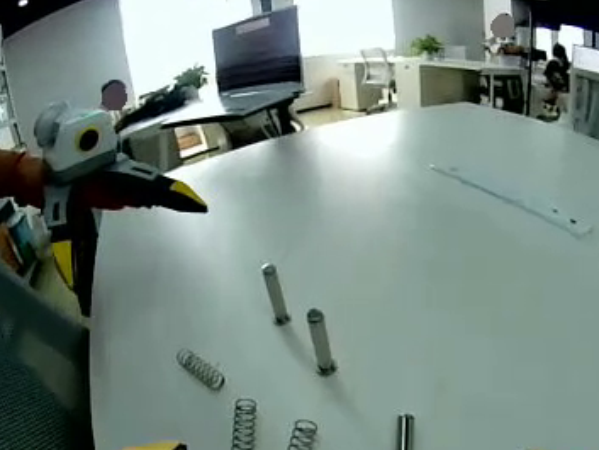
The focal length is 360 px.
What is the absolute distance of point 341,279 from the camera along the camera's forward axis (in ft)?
1.176

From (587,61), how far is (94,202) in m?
3.166

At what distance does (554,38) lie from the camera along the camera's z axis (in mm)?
3538

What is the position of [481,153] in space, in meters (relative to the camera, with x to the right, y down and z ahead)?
(0.353, -0.154, 0.644)

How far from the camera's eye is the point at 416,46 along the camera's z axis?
159.44 inches

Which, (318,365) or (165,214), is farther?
(165,214)

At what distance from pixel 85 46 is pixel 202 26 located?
1428 millimetres

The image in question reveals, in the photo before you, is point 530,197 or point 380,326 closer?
point 380,326

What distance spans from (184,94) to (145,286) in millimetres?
2710

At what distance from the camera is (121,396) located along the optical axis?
263mm

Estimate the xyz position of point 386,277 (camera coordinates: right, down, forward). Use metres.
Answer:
(0.086, 0.052, 0.349)

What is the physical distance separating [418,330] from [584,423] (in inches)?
6.27

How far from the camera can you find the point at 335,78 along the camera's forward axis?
477.0 centimetres

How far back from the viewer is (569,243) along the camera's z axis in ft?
1.148

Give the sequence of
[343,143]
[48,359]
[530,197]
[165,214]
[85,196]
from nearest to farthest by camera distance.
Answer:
[48,359] → [85,196] → [530,197] → [165,214] → [343,143]

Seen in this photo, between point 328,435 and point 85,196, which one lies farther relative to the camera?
point 85,196

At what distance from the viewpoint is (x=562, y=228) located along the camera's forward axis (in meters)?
0.380

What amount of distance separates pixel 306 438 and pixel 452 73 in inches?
169.94

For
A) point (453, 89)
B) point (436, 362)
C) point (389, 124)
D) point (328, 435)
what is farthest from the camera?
point (453, 89)

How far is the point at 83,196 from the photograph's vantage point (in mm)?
341

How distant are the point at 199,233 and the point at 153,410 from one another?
0.291 m

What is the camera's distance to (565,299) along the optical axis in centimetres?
27.3

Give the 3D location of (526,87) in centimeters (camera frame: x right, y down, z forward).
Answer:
(249.2, -169.8, 331.7)
